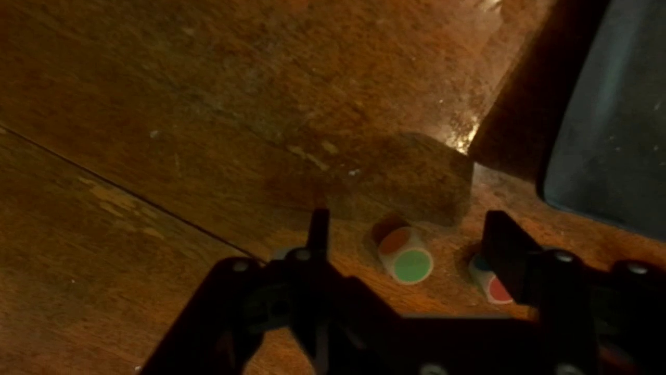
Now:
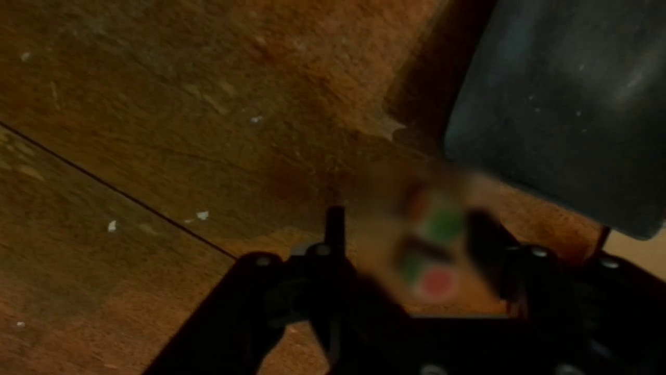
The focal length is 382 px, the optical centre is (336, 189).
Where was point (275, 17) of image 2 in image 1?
[372, 82]
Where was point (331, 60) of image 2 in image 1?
[422, 115]
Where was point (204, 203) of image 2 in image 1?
hidden
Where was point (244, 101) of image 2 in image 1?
[343, 157]
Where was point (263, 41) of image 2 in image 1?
[361, 104]
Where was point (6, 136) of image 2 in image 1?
[134, 203]
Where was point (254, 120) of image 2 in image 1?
[351, 173]
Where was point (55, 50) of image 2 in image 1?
[180, 126]
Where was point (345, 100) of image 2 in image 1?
[434, 149]
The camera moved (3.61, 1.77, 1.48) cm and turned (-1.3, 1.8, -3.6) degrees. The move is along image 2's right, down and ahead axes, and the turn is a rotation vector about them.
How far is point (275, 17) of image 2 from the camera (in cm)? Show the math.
In image 1: (372, 82)
Lens distortion: small
Corrected for the turn = (372, 82) rotated by (1.3, -1.8, 3.6) degrees = (367, 75)
Parallax in x = 367 − 275 = 92 px
Pixels from centre = 367 − 336 = 31 px
Depth = (focal length × move right − pixels from centre × move ahead) ÷ parallax = (382 × 3.61 − 31 × 1.48) ÷ 92 = (1379.02 − 45.88) ÷ 92 = 1333.14 ÷ 92 = 14.5 cm
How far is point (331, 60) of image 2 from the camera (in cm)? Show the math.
In image 1: (422, 115)
Lens distortion: small
Corrected for the turn = (422, 115) rotated by (1.3, -1.8, 3.6) degrees = (415, 112)
Parallax in x = 415 − 331 = 84 px
Pixels from centre = 415 − 336 = 79 px
Depth = (focal length × move right − pixels from centre × move ahead) ÷ parallax = (382 × 3.61 − 79 × 1.48) ÷ 84 = (1379.02 − 116.92) ÷ 84 = 1262.1 ÷ 84 = 15.0 cm
